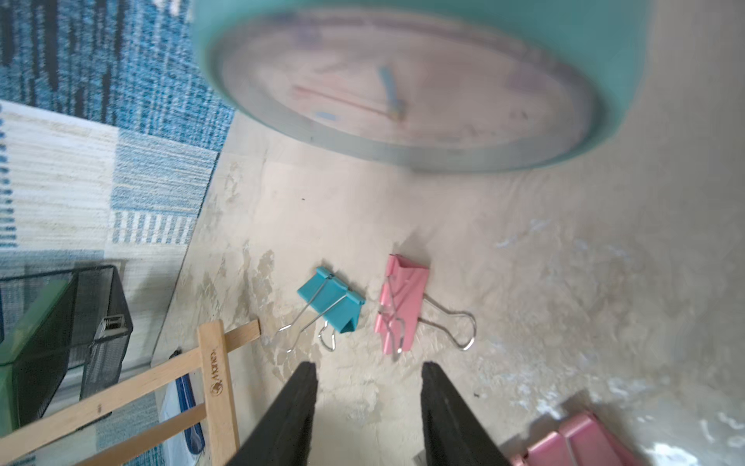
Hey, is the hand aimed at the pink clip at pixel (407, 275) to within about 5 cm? yes
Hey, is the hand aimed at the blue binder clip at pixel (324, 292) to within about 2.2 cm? no
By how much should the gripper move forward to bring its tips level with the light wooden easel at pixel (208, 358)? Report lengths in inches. 4.1 in
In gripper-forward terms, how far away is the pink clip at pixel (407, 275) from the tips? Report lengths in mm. 61 mm
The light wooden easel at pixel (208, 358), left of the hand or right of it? left
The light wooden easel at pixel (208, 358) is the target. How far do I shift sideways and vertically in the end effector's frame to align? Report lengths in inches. left: 5.9 in / down: 4.7 in
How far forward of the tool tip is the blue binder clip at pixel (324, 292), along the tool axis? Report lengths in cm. 9.9 cm
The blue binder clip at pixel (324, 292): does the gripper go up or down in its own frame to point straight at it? down
